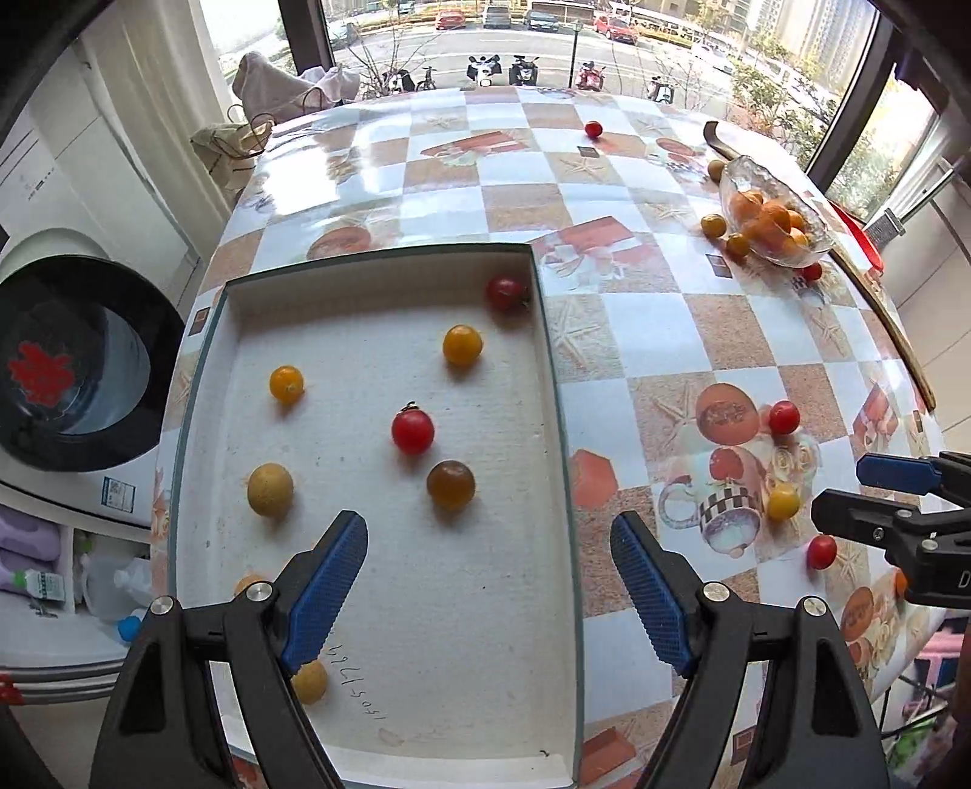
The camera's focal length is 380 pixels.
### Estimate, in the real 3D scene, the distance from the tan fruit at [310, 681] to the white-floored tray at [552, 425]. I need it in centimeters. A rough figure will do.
17

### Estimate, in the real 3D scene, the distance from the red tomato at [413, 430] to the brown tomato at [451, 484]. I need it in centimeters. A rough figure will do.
3

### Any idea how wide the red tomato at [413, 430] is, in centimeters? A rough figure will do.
2

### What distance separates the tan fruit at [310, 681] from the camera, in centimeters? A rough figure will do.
13

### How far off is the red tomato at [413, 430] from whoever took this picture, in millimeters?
178

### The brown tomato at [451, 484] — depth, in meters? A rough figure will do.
0.17

